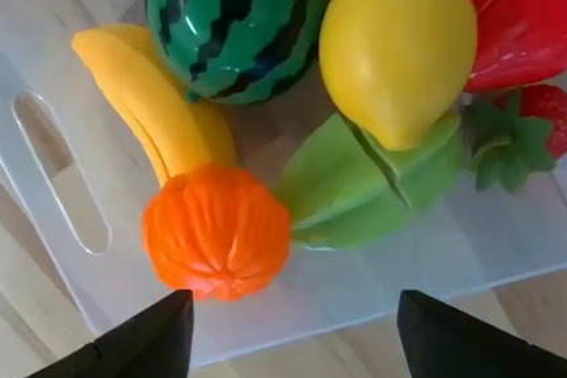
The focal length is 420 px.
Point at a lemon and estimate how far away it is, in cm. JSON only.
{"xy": [396, 59], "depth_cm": 11.0}
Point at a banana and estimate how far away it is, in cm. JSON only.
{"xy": [146, 91], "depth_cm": 15.3}
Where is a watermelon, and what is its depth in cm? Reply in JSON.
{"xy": [231, 46], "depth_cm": 12.4}
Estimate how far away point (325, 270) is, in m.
0.205
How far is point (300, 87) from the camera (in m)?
0.180
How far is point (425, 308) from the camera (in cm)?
9.3
